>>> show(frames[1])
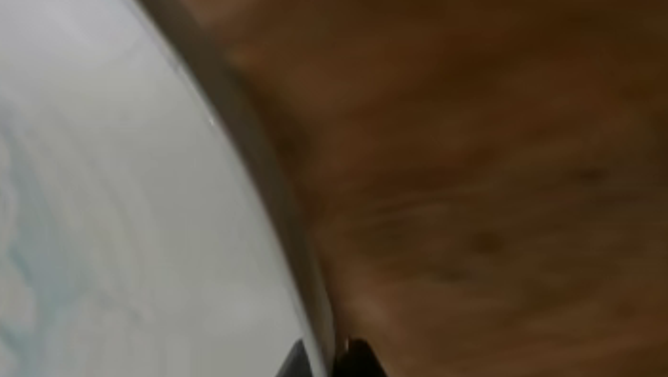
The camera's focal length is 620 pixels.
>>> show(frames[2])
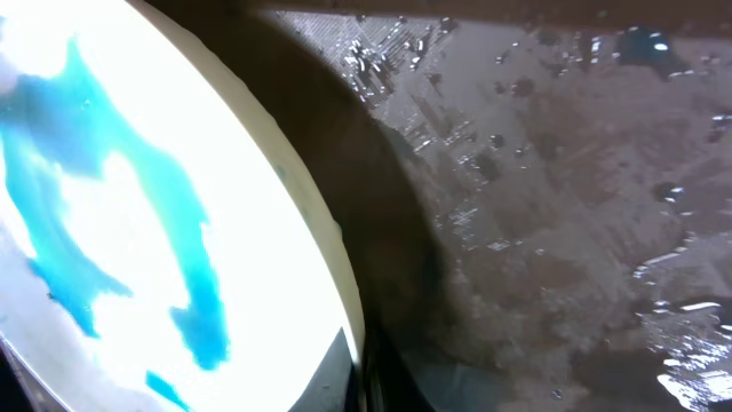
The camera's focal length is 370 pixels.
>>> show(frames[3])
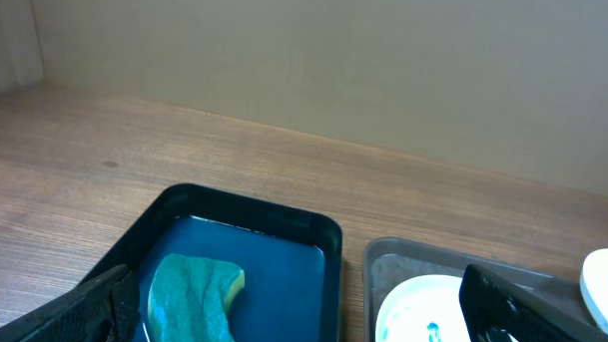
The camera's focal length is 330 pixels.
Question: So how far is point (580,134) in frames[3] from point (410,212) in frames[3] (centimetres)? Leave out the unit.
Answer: 39.8

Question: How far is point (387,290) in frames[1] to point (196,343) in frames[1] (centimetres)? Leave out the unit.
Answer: 19.0

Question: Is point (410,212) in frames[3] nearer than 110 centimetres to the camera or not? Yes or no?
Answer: Yes

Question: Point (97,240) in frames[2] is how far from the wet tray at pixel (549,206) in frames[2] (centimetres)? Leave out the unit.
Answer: 13.7

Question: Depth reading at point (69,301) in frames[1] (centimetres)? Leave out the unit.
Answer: 10.3

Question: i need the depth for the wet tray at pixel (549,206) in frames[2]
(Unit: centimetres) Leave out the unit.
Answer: 6.7

